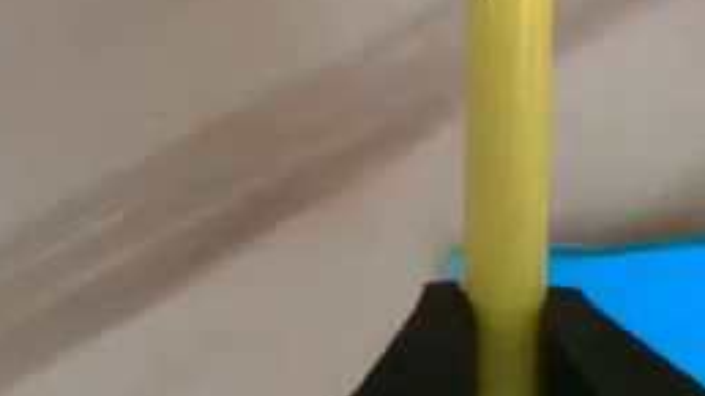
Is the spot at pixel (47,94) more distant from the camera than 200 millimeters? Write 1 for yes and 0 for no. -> 0
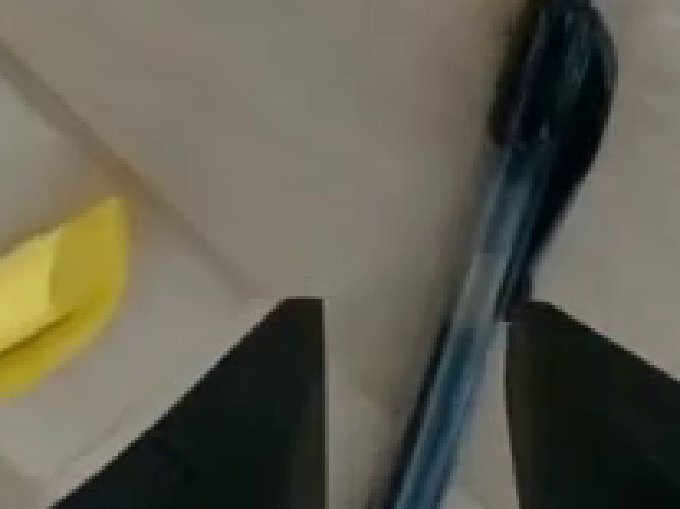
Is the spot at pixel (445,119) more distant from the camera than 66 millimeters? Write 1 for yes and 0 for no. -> 1
